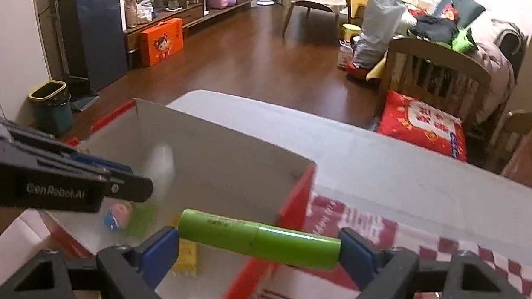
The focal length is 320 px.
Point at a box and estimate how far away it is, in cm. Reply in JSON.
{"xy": [160, 41], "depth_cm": 250.4}
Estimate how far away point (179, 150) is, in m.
0.445
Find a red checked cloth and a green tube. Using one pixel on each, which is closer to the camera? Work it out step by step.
Red checked cloth: at (293, 293), depth ≈ 33.2 cm
Green tube: at (279, 245), depth ≈ 13.0 cm
Comparison: 13.0 < 33.2
Closer: green tube
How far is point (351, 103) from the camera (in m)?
2.196
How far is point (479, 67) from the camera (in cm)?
97.8
